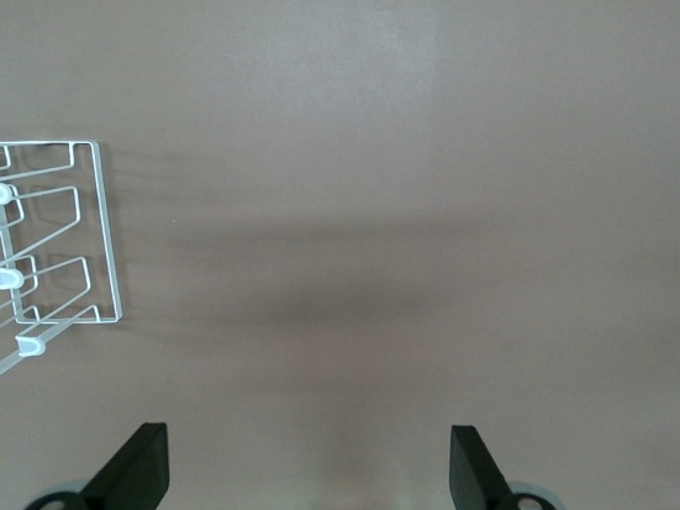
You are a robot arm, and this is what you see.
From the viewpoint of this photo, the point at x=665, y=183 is 0.57 metres away.
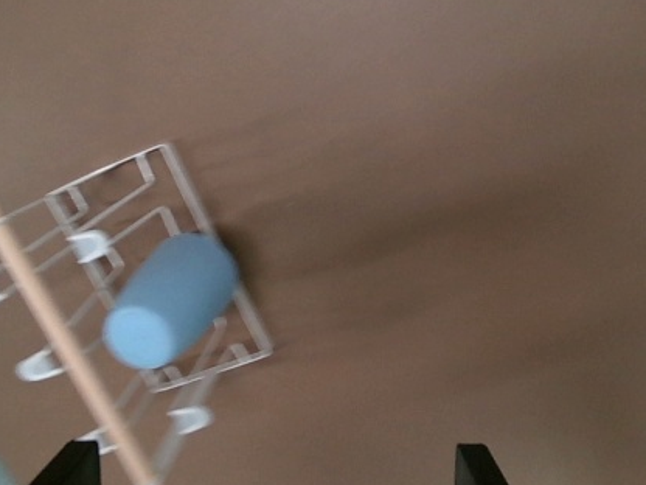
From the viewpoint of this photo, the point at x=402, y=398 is 0.61 metres away.
